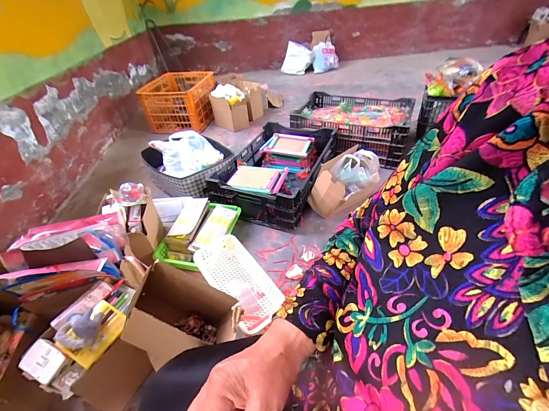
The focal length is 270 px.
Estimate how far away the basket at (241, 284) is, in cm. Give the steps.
Endpoints: (211, 241), (269, 323)
Real span ≈ 26.7 cm
Span in pixels = √((269 − 211)² + (323 − 241)²) = 100 px
Depth = focal length × real span ÷ span in pixels = 270 × 26.7 ÷ 100 = 72.1 cm
